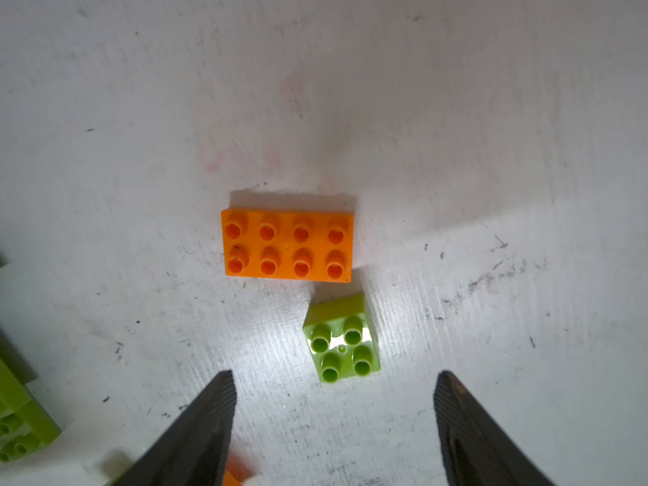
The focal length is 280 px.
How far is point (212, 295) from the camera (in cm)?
15.9
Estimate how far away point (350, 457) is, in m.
0.182
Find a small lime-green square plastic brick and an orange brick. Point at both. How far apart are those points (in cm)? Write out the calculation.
Small lime-green square plastic brick: at (338, 331), depth: about 13.6 cm
Orange brick: at (277, 244), depth: about 13.3 cm
Offset in the image plane: about 4.9 cm
Depth offset = 13.6 - 13.3 = 0.3 cm
Total distance = sqrt(offset in the image plane^2 + depth offset^2) = sqrt(4.9^2 + 0.3^2) = 4.9 cm
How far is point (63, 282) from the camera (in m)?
0.161
